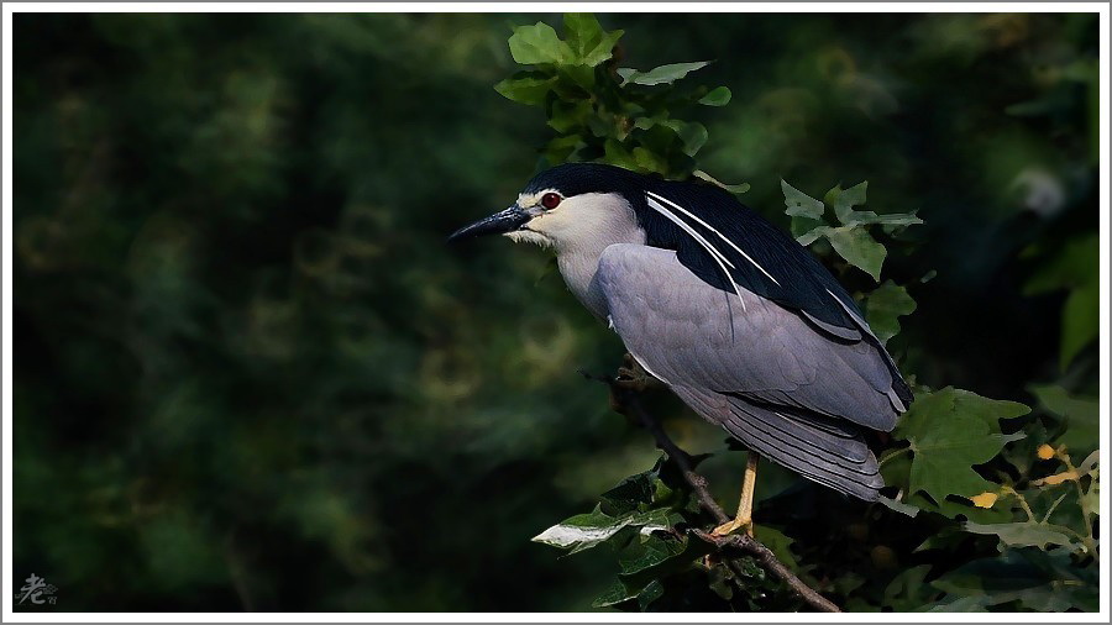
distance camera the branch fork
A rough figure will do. Close to 1.6 m.
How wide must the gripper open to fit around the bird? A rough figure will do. About 0.2 m, judging by the image.
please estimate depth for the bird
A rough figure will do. 1.8 m or so.
